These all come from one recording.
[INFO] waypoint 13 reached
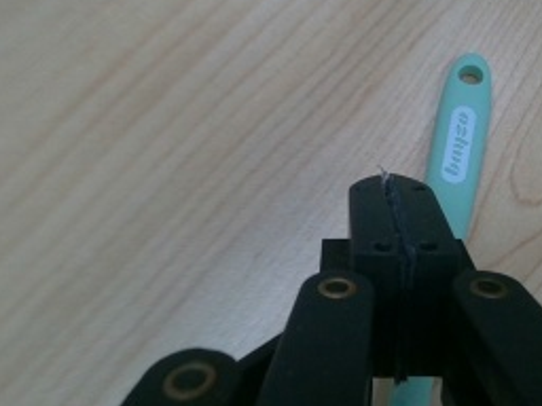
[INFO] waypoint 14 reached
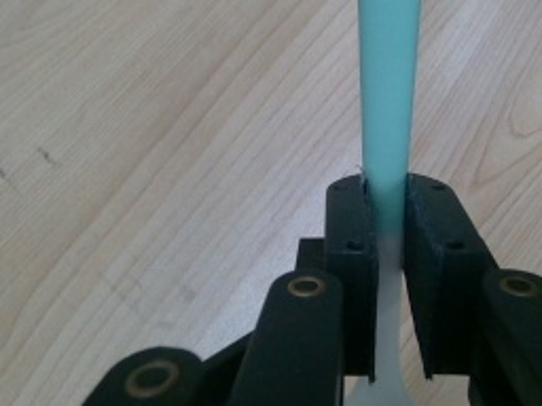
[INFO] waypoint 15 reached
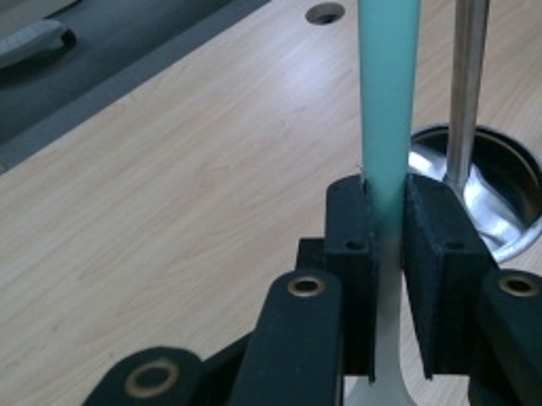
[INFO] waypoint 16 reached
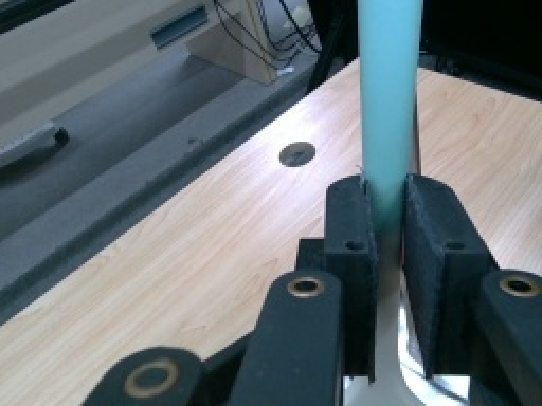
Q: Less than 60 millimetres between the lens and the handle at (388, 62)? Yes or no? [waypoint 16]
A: no
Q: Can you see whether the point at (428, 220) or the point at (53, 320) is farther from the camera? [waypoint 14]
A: the point at (53, 320)
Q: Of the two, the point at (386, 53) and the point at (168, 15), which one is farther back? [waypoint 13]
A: the point at (168, 15)
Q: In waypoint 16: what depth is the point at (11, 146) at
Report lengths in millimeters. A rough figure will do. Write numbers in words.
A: one thousand eight hundred sixty-six millimetres
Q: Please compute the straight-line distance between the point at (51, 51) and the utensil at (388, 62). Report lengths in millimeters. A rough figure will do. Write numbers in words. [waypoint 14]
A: two hundred twenty-one millimetres
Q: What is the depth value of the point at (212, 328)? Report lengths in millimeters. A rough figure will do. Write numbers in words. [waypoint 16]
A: four hundred sixty-four millimetres
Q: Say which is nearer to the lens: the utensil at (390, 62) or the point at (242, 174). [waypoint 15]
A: the utensil at (390, 62)
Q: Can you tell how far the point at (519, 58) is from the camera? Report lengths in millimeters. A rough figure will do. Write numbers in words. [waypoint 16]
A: one thousand sixty-five millimetres
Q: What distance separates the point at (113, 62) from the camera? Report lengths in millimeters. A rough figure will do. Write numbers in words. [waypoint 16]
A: one thousand five hundred seventeen millimetres
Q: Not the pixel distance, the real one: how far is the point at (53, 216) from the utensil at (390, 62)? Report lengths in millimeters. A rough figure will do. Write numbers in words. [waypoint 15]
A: four hundred thirty-nine millimetres
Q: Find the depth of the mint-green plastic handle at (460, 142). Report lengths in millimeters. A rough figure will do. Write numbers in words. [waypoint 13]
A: one hundred twenty-seven millimetres
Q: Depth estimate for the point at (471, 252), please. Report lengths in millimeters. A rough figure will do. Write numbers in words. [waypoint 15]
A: seventy millimetres
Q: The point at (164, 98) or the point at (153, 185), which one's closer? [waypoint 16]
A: the point at (153, 185)
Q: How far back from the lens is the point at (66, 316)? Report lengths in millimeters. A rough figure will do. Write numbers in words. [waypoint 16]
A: five hundred twenty-six millimetres
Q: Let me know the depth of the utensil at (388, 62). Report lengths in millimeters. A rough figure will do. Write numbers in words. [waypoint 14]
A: eighty millimetres
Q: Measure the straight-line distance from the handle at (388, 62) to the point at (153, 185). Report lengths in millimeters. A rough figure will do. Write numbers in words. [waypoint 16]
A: one thousand six hundred forty-nine millimetres
